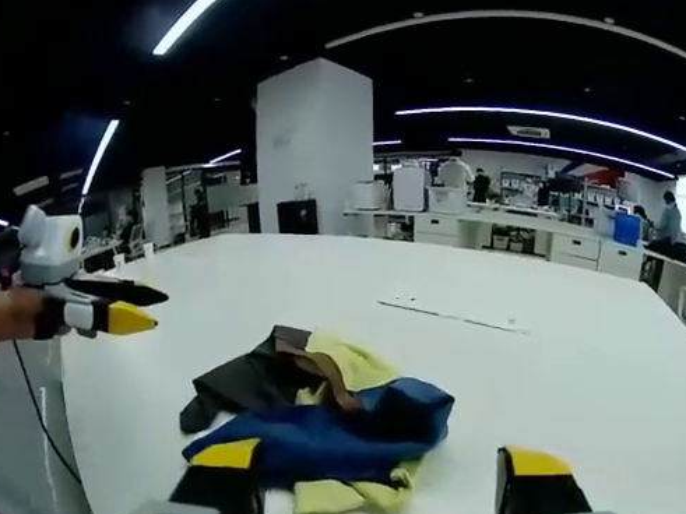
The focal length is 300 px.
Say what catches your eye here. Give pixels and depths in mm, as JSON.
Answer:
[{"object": "table", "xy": [612, 358], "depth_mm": 290}, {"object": "white pillar", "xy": [312, 150], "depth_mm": 2912}, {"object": "garment", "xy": [333, 421], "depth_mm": 230}]

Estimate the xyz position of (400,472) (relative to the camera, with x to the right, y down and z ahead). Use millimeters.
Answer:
(40, 159, 172)

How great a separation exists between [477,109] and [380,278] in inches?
190.15

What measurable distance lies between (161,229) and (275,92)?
4.07 m

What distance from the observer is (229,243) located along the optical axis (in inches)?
57.93

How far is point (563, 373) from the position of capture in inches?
11.22

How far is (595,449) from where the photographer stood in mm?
157

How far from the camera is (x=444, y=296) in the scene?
1.888 feet

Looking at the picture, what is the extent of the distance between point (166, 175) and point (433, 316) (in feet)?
21.96

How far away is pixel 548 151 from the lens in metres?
5.04

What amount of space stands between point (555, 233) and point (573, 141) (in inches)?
189.17

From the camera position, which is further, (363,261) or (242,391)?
(363,261)

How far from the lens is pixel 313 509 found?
0.506 ft

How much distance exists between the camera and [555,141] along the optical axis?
4806 millimetres

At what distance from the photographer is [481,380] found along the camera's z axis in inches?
11.86

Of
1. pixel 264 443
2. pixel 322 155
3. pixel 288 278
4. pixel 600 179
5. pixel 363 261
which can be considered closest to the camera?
pixel 264 443

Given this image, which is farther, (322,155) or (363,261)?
(322,155)

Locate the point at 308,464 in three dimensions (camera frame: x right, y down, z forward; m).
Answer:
(-0.032, 0.159, 0.188)
